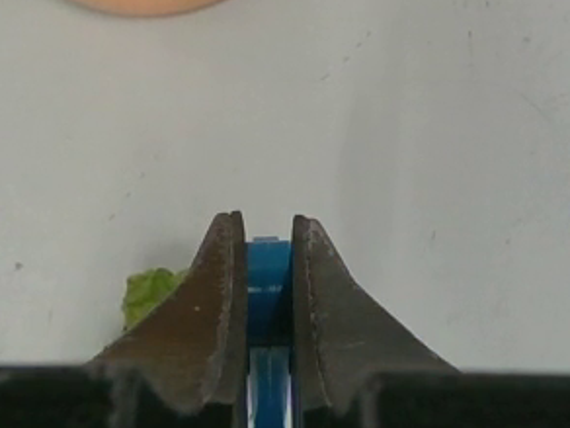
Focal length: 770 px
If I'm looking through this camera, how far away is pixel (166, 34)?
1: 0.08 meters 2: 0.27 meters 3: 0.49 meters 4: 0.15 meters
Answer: 3
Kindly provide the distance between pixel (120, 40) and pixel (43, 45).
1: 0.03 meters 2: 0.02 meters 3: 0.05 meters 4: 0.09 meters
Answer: 3
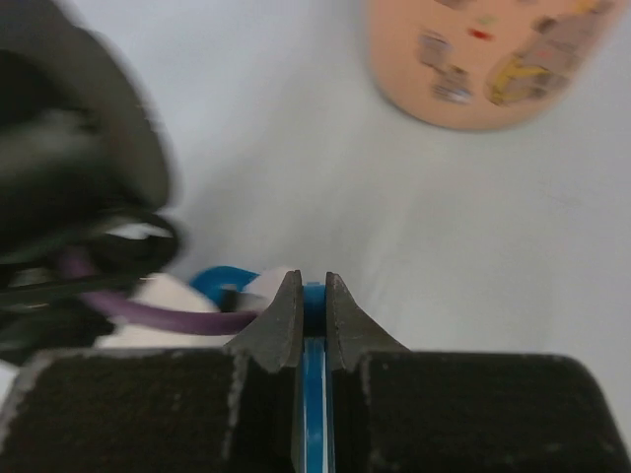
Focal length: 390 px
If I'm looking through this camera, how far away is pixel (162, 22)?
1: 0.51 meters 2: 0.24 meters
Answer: 1
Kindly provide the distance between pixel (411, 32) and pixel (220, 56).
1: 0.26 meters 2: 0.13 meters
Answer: 1
